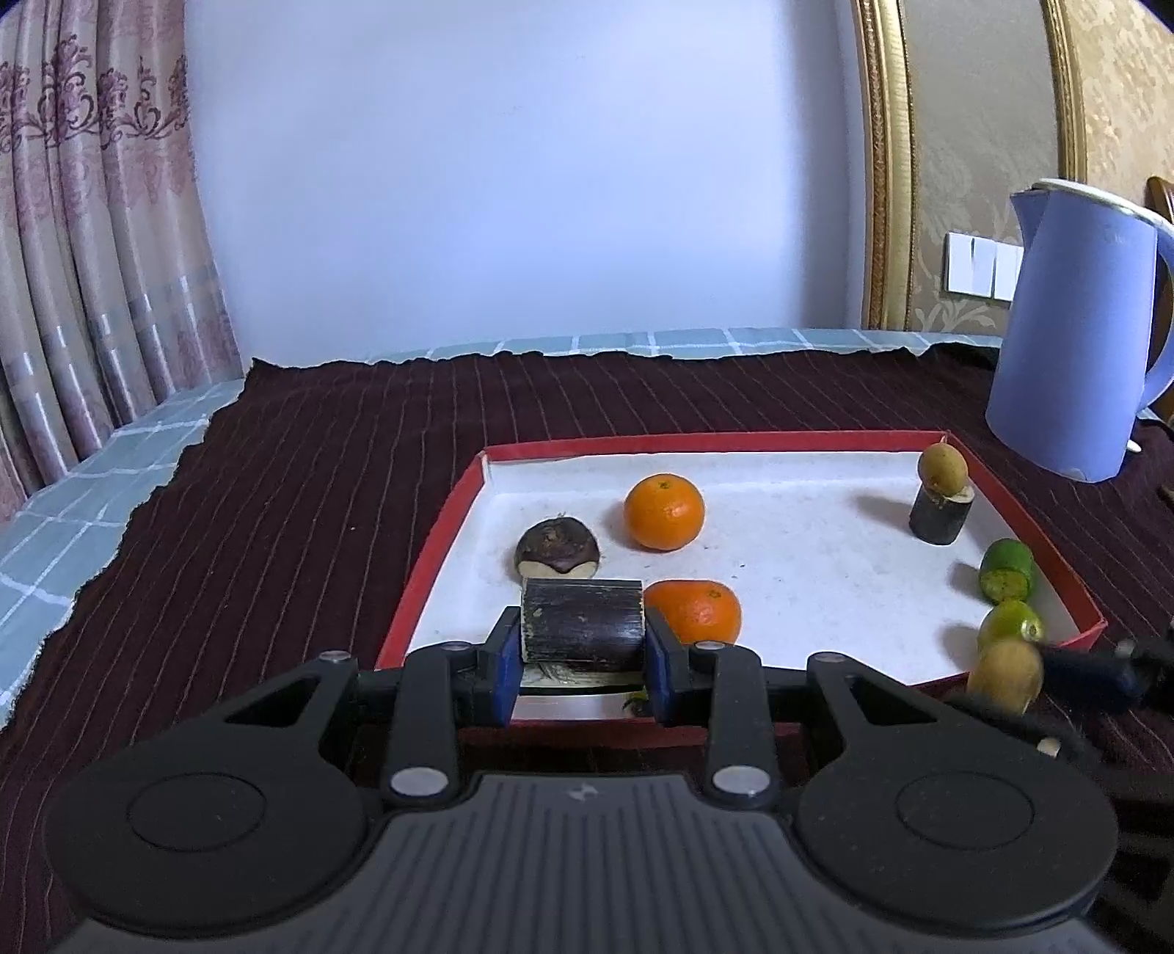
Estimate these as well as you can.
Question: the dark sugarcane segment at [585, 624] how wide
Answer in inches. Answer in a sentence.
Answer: The real-world width of the dark sugarcane segment at [585, 624] is close to 1.2 inches.

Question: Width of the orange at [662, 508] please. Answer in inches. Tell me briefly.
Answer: The true width of the orange at [662, 508] is 1.7 inches.

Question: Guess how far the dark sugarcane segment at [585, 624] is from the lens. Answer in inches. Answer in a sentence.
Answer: The distance from the camera to the dark sugarcane segment at [585, 624] comes out to 5.2 inches.

